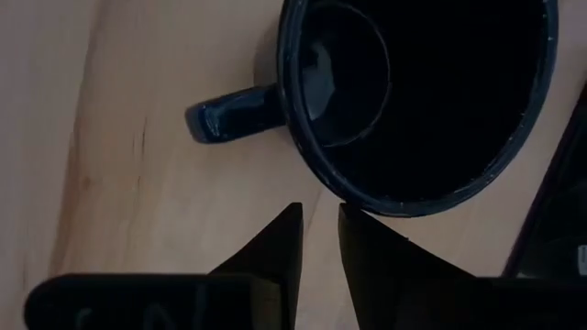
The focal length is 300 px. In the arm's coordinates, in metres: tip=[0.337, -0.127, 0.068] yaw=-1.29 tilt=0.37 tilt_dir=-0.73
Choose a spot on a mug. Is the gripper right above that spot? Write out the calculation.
Mug: pixel (406, 95)
Going straight down, the gripper lands at: (273, 180)
Offset right in the picture ≈ 0.062 m
Offset up in the picture ≈ 0.049 m
Picture right, in the arm's axes = (cos(yaw), sin(yaw)) = (cos(-1.29), sin(-1.29)) = (0.277, -0.961)
Picture up, in the arm's axes = (-sin(yaw), cos(yaw)) = (0.961, 0.277)
Move = offset right × picture right + offset up × picture up = 0.062 × (0.277, -0.961) + 0.049 × (0.961, 0.277) = (0.064, -0.046) m
Target = tip + move = (0.337, -0.127) + (0.064, -0.046) = (0.401, -0.173) m
Length of the move = √(0.064² + (-0.046)²) = 0.079 m
Lined up (within 0.02 m)? 0.079 ≥ 0.02, so no
